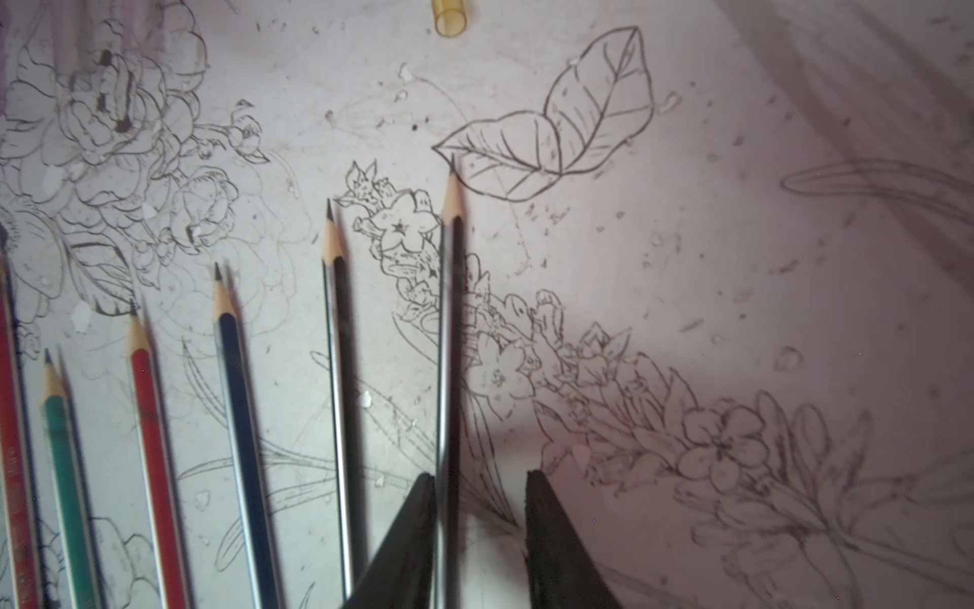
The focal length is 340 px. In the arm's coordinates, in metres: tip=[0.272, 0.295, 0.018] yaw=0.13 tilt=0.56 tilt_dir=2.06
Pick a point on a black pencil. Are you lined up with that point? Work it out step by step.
Black pencil: pixel (445, 343)
Spot straight below the gripper: (486, 480)
Gap right in the image ≈ -0.013 m
Gap up in the image ≈ 0.039 m
Image right, in the arm's axes = (cos(yaw), sin(yaw)) = (cos(0.13), sin(0.13)) = (0.992, 0.130)
Image up, in the arm's axes = (-sin(yaw), cos(yaw)) = (-0.130, 0.992)
Move = gap right * image right + gap up * image up = -0.013 * (0.992, 0.130) + 0.039 * (-0.130, 0.992) = (-0.018, 0.037) m
Target = tip + move = (0.272, 0.295) + (-0.018, 0.037) = (0.254, 0.332) m
Distance to move = sqrt((-0.018)^2 + 0.037^2) = 0.041 m
Lined up (within 0.02 m)? 0.041 >= 0.02, so no
